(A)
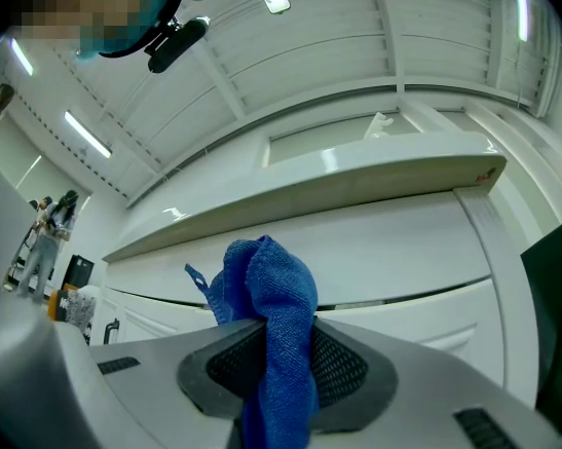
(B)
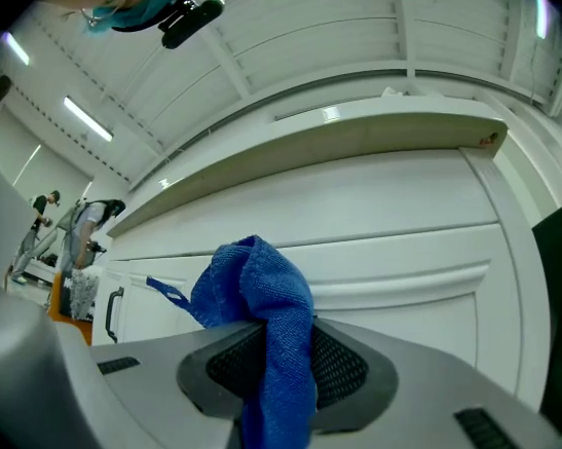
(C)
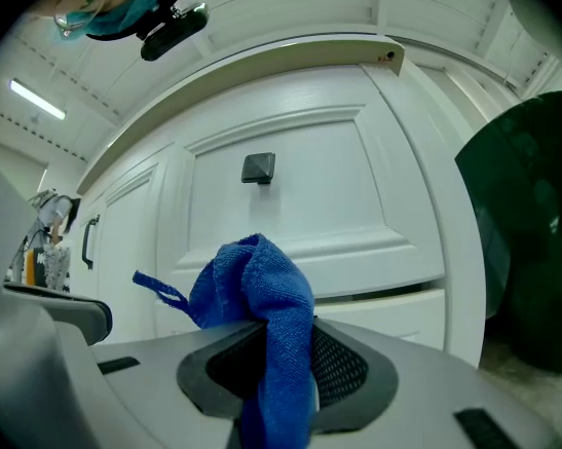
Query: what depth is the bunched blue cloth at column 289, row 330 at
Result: 76 mm
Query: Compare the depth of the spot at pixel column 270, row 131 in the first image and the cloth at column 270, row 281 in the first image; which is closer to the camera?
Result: the cloth at column 270, row 281 in the first image
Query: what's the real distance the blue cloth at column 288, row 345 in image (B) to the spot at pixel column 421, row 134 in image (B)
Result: 216 mm
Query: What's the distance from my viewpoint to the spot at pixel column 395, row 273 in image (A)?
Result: 97 mm
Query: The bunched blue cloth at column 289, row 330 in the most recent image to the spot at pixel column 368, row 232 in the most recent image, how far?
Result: 90 mm
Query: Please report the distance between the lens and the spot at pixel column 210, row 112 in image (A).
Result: 1792 mm
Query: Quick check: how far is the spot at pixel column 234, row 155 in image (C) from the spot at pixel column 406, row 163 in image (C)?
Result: 174 mm
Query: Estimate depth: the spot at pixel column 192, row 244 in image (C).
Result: 148 mm
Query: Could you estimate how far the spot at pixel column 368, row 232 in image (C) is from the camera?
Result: 109 mm
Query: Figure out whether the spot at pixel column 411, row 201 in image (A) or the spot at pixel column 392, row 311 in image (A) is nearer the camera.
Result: the spot at pixel column 392, row 311 in image (A)
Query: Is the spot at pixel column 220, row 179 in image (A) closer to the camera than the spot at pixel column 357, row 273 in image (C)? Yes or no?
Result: no
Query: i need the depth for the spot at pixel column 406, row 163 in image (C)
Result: 113 mm
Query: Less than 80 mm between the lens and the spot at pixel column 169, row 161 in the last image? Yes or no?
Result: no
